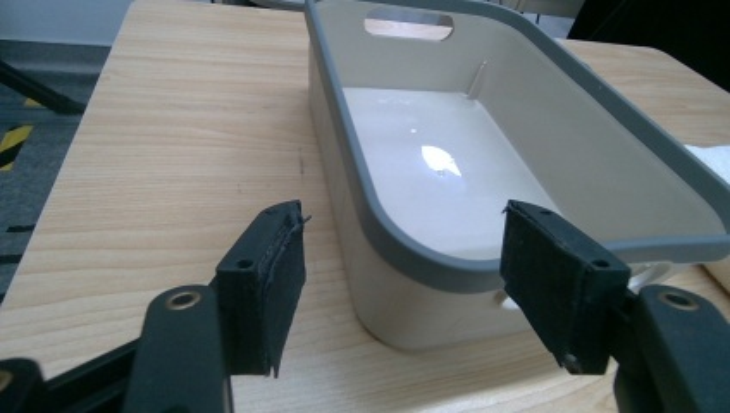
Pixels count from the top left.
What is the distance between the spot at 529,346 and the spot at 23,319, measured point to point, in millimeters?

252 millimeters

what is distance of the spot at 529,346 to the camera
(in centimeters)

20.6 centimeters

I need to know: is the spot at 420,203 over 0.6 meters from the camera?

no

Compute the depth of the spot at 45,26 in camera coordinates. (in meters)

1.144 meters

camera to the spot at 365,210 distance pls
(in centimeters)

13.7 centimeters

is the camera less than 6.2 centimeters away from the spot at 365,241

no

